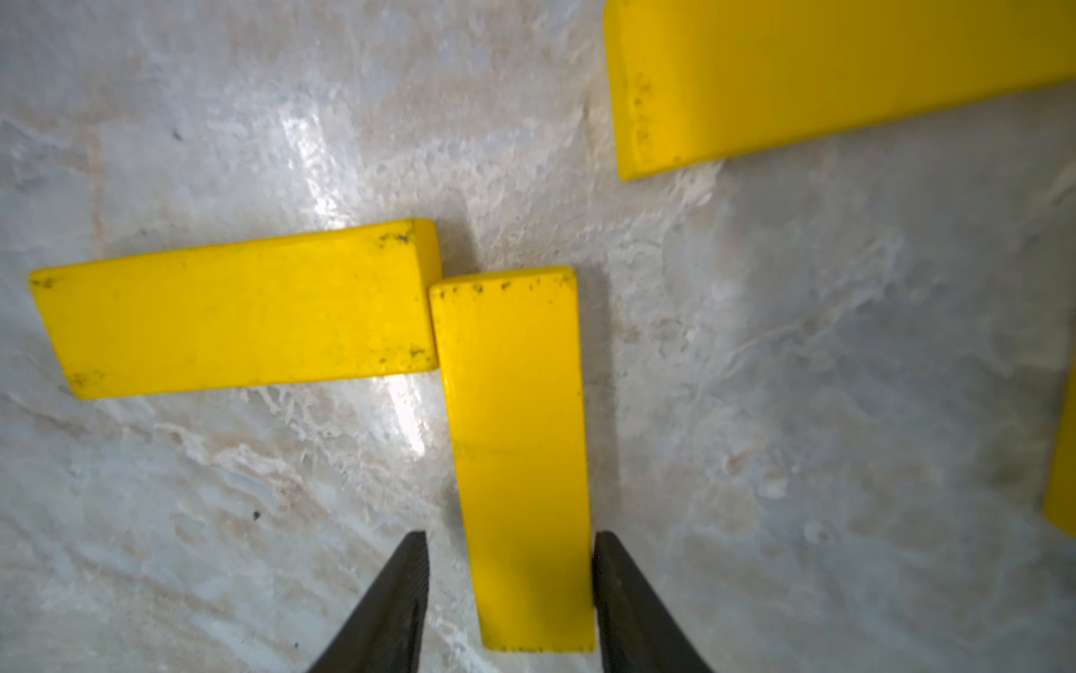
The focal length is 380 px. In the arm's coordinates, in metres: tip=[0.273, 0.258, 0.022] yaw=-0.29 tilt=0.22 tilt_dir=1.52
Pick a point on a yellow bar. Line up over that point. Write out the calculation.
Yellow bar: at (730, 75)
Going straight down, the gripper lands at: (519, 524)
Offset right in the picture ≈ 0.036 m
Offset up in the picture ≈ 0.097 m
Picture right, in the arm's axes = (cos(yaw), sin(yaw)) = (cos(-0.29), sin(-0.29)) = (0.958, -0.286)
Picture up, in the arm's axes = (-sin(yaw), cos(yaw)) = (0.286, 0.958)
Move = offset right × picture right + offset up × picture up = 0.036 × (0.958, -0.286) + 0.097 × (0.286, 0.958) = (0.062, 0.083) m
New position = tip + move = (0.273, 0.258) + (0.062, 0.083) = (0.335, 0.341) m
Distance to move = √(0.062² + 0.083²) = 0.104 m
Already lined up (within 0.02 m)? 0.104 ≥ 0.02, so no
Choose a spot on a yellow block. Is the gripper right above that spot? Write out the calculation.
Yellow block: at (308, 307)
Going straight down, the gripper lands at: (519, 524)
Offset right in the picture ≈ -0.044 m
Offset up in the picture ≈ 0.059 m
Picture right, in the arm's axes = (cos(yaw), sin(yaw)) = (cos(-0.29), sin(-0.29)) = (0.958, -0.286)
Picture up, in the arm's axes = (-sin(yaw), cos(yaw)) = (0.286, 0.958)
Move = offset right × picture right + offset up × picture up = -0.044 × (0.958, -0.286) + 0.059 × (0.286, 0.958) = (-0.025, 0.069) m
New position = tip + move = (0.273, 0.258) + (-0.025, 0.069) = (0.248, 0.327) m
Distance to move = √((-0.025)² + 0.069²) = 0.073 m
Lined up (within 0.02 m)? 0.073 ≥ 0.02, so no
